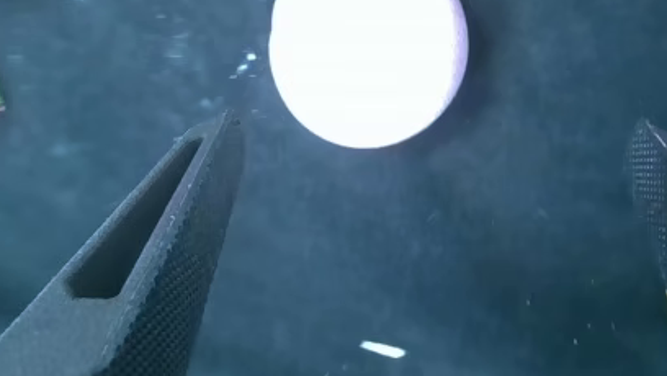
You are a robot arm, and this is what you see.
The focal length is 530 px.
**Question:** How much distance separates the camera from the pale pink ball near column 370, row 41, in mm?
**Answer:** The range from the camera to the pale pink ball near column 370, row 41 is 160mm.

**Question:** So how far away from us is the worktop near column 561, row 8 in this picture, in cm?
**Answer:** The distance between the lens and the worktop near column 561, row 8 is 17.5cm.

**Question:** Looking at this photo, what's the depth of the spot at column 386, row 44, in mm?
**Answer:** In this image, the depth of the spot at column 386, row 44 is roughly 159mm.

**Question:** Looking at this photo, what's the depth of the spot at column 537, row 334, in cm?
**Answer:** The camera sees the spot at column 537, row 334 at a depth of 23.2cm.

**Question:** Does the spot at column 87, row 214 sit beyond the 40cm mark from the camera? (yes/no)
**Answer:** No

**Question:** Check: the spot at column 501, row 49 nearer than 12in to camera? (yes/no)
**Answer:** Yes

